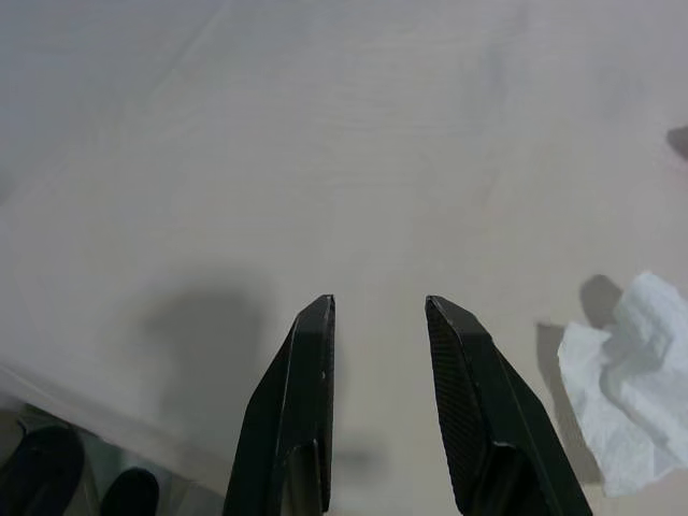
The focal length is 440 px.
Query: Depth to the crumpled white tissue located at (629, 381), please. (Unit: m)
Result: 0.21
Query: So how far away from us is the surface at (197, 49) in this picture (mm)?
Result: 356
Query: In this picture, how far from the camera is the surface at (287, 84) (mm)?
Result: 329
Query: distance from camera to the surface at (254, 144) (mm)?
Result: 301
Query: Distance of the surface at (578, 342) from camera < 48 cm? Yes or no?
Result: yes
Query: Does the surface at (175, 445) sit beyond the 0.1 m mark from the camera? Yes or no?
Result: yes
